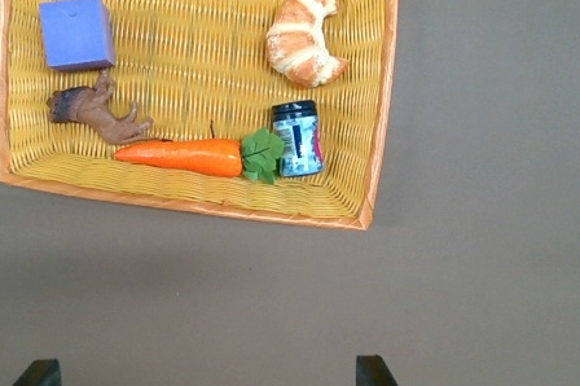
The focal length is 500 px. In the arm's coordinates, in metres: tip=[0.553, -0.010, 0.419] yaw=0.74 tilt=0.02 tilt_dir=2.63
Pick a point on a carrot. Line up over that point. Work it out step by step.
Carrot: pixel (194, 156)
Spot straight below the gripper: (232, 205)
Gap right in the picture ~ -0.041 m
Gap up in the picture ~ 0.051 m
Picture right, in the arm's axes = (cos(yaw), sin(yaw)) = (cos(0.74), sin(0.74)) = (0.738, 0.674)
Picture up, in the arm's axes = (-sin(yaw), cos(yaw)) = (-0.674, 0.738)
Move = gap right * picture right + gap up * picture up = -0.041 * (0.738, 0.674) + 0.051 * (-0.674, 0.738) = (-0.065, 0.010) m
Target = tip + move = (0.553, -0.010) + (-0.065, 0.010) = (0.488, 0.000) m
Length of the move = sqrt((-0.065)**2 + 0.010**2) = 0.066 m
Lined up to begin with (within 0.02 m)? 0.066 >= 0.02, so no
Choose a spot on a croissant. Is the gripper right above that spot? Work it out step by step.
Croissant: pixel (304, 39)
Spot straight below the gripper: (232, 205)
Gap right in the picture ~ 0.077 m
Gap up in the picture ~ 0.171 m
Picture right, in the arm's axes = (cos(yaw), sin(yaw)) = (cos(0.74), sin(0.74)) = (0.738, 0.674)
Picture up, in the arm's axes = (-sin(yaw), cos(yaw)) = (-0.674, 0.738)
Move = gap right * picture right + gap up * picture up = 0.077 * (0.738, 0.674) + 0.171 * (-0.674, 0.738) = (-0.058, 0.178) m
Target = tip + move = (0.553, -0.010) + (-0.058, 0.178) = (0.495, 0.168) m
Length of the move = sqrt((-0.058)**2 + 0.178**2) = 0.187 m
Lined up (within 0.02 m)? 0.187 >= 0.02, so no
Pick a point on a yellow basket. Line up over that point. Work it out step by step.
Yellow basket: pixel (376, 90)
Spot straight below the gripper: (232, 205)
Gap right in the picture ~ 0.150 m
Gap up in the picture ~ 0.119 m
Picture right, in the arm's axes = (cos(yaw), sin(yaw)) = (cos(0.74), sin(0.74)) = (0.738, 0.674)
Picture up, in the arm's axes = (-sin(yaw), cos(yaw)) = (-0.674, 0.738)
Move = gap right * picture right + gap up * picture up = 0.150 * (0.738, 0.674) + 0.119 * (-0.674, 0.738) = (0.030, 0.189) m
Target = tip + move = (0.553, -0.010) + (0.030, 0.189) = (0.583, 0.179) m
Length of the move = sqrt(0.030**2 + 0.189**2) = 0.191 m
Lined up to begin with (within 0.02 m)? 0.191 >= 0.02, so no
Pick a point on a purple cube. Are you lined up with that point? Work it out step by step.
Purple cube: pixel (75, 33)
Spot straight below the gripper: (232, 205)
Gap right in the picture ~ -0.154 m
Gap up in the picture ~ 0.176 m
Picture right, in the arm's axes = (cos(yaw), sin(yaw)) = (cos(0.74), sin(0.74)) = (0.738, 0.674)
Picture up, in the arm's axes = (-sin(yaw), cos(yaw)) = (-0.674, 0.738)
Move = gap right * picture right + gap up * picture up = -0.154 * (0.738, 0.674) + 0.176 * (-0.674, 0.738) = (-0.232, 0.026) m
Target = tip + move = (0.553, -0.010) + (-0.232, 0.026) = (0.321, 0.016) m
Length of the move = sqrt((-0.232)**2 + 0.026**2) = 0.233 m
Lined up (within 0.02 m)? 0.233 >= 0.02, so no
